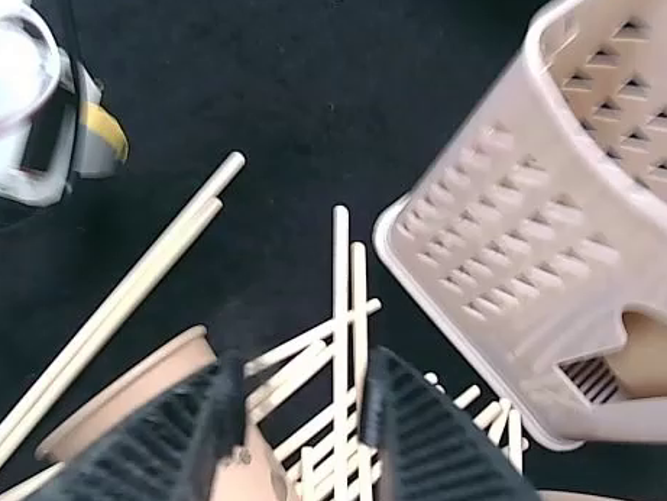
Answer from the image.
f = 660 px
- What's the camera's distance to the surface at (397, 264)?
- The depth of the surface at (397, 264) is 0.323 meters.
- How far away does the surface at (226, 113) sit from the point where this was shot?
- The image puts the surface at (226, 113) at a depth of 0.324 meters.
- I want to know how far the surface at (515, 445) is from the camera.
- From the lens, the surface at (515, 445) is about 0.308 meters away.
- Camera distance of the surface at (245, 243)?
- The z-distance from the camera to the surface at (245, 243) is 0.308 meters.
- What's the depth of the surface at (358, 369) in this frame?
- The range from the camera to the surface at (358, 369) is 0.302 meters.
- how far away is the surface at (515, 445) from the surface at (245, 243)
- Between the surface at (245, 243) and the surface at (515, 445), the distance is 0.156 meters.
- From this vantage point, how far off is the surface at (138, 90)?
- In camera coordinates, the surface at (138, 90) has a depth of 0.318 meters.
